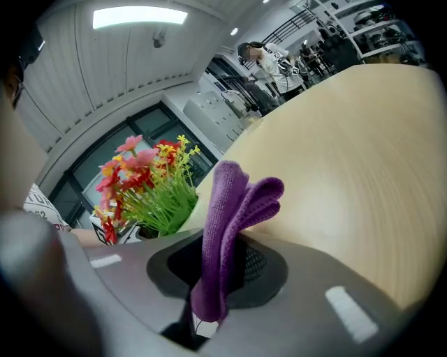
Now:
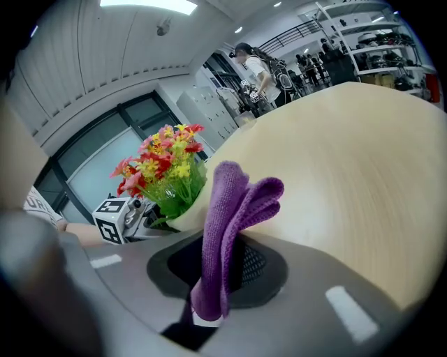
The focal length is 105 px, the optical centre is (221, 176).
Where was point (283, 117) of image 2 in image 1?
[289, 112]
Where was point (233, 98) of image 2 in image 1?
[239, 100]
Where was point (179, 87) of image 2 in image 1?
[184, 95]
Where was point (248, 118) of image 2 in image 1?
[254, 117]
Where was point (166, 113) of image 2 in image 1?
[174, 121]
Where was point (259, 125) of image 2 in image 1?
[265, 123]
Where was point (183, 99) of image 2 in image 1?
[189, 106]
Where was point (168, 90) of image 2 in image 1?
[174, 99]
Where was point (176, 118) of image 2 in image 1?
[184, 125]
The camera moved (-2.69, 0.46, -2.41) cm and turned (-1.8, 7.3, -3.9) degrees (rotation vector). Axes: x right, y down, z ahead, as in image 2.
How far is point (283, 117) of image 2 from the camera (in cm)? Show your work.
Same point in image 1: (289, 112)
Lens distortion: too large to triangulate
Depth by eye ≈ 46.6 cm
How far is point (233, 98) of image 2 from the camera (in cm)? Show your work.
Same point in image 1: (239, 100)
Lens distortion: too large to triangulate
Depth by eye ≈ 298.7 cm
